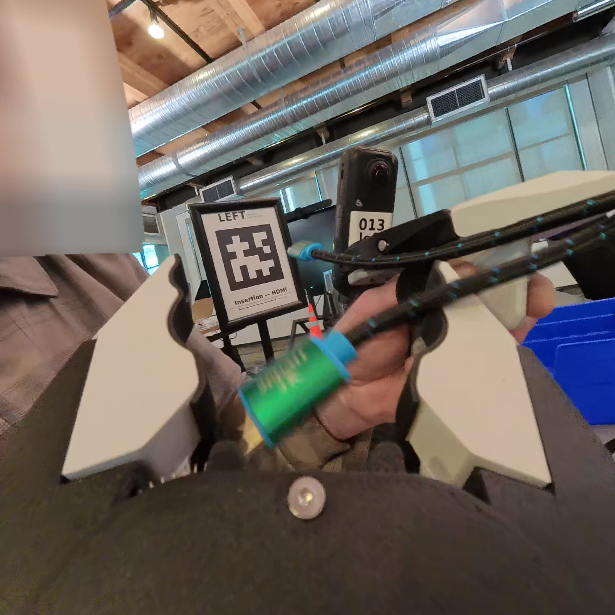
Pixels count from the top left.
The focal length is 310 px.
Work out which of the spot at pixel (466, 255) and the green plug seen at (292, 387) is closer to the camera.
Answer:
That's the green plug seen at (292, 387).
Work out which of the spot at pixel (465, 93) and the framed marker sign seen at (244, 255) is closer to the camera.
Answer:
That's the framed marker sign seen at (244, 255).
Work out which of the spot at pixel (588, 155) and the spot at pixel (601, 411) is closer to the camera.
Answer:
That's the spot at pixel (601, 411).
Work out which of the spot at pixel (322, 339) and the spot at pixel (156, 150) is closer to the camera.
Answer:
That's the spot at pixel (322, 339).
